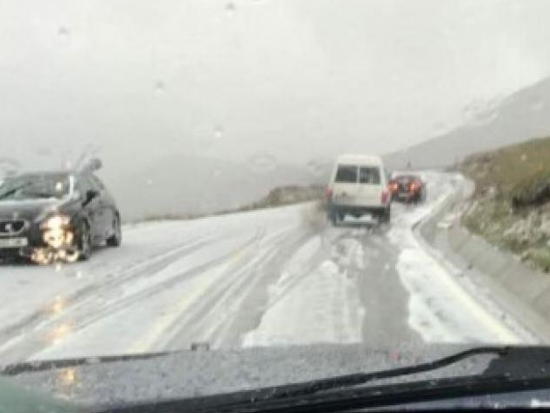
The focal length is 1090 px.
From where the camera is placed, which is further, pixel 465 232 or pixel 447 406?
pixel 465 232

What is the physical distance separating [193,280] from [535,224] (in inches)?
337

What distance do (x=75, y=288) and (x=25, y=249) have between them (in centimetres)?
236

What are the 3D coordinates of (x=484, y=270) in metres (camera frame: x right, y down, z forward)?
(3.13, 0.96, 16.02)

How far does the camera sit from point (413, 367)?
3791 millimetres

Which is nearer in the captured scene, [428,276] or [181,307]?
[181,307]

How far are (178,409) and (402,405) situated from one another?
26.0 inches

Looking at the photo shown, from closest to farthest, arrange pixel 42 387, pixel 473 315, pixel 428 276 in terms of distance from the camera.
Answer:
pixel 42 387 → pixel 473 315 → pixel 428 276

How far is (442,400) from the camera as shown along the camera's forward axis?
3239 millimetres

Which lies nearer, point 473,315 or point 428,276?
point 473,315

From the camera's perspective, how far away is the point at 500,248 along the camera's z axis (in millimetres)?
17472

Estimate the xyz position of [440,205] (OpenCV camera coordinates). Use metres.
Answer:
(4.52, -0.04, 29.49)

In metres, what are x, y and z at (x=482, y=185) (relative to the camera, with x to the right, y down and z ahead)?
(5.04, -0.50, 26.15)

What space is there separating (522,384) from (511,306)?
892 centimetres

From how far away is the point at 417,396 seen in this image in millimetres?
3232

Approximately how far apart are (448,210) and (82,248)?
519 inches

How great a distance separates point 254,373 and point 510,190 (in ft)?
67.5

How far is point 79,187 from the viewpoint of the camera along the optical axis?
51.4 feet

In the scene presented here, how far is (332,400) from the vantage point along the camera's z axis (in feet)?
10.5

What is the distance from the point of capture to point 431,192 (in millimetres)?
32140

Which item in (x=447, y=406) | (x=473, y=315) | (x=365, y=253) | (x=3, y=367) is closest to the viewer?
(x=447, y=406)

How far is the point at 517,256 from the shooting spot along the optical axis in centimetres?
1611

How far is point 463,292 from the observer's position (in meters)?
13.2
